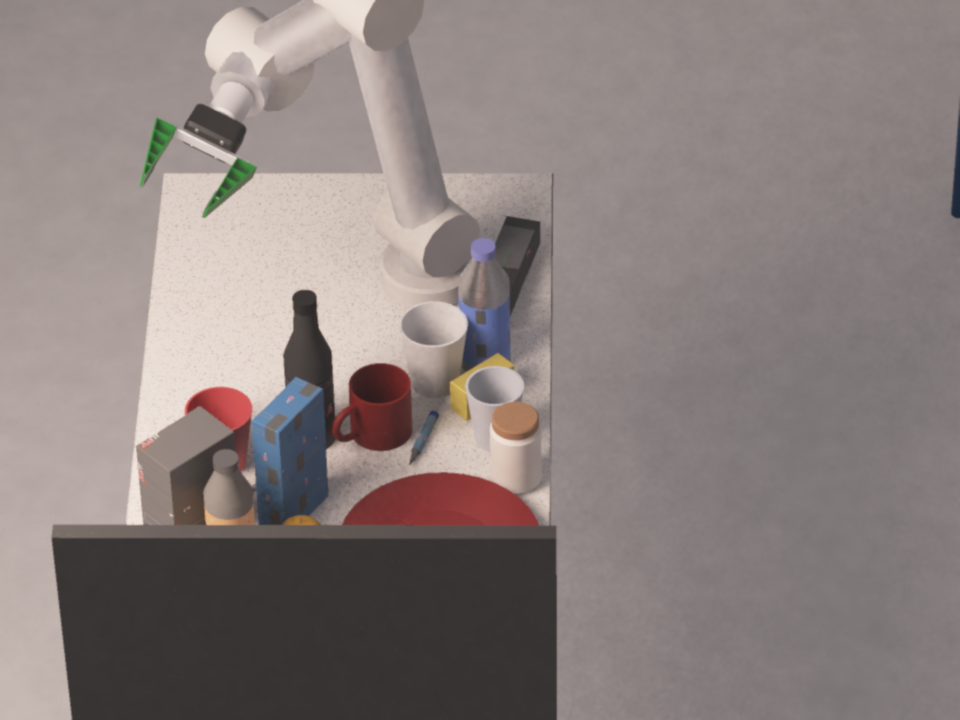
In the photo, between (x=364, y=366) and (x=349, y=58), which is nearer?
(x=364, y=366)

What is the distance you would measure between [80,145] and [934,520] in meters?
1.597

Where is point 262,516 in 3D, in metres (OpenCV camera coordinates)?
(-0.264, 0.190, 5.299)

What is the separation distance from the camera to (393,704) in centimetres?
482.3

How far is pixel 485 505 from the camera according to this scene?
5326mm

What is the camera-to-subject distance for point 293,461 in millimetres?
5241

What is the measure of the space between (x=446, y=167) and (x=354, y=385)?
1.708 m

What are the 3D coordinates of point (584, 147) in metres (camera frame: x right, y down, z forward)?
(0.170, -0.346, 7.116)

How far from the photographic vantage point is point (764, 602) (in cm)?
634.4

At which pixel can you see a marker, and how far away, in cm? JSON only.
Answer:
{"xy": [424, 435], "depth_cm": 541.7}

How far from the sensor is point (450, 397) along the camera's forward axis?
545.5 centimetres

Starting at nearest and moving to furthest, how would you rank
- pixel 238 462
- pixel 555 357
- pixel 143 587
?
pixel 143 587 → pixel 238 462 → pixel 555 357

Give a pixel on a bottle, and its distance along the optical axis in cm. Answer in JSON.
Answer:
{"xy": [484, 306], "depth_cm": 543.1}

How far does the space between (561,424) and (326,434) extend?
49.86 inches

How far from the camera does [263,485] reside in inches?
207.09

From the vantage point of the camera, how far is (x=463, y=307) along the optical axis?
545.0 cm

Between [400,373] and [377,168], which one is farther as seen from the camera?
[377,168]

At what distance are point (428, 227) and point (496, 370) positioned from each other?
0.240 metres

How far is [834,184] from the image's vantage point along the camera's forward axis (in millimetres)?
7038
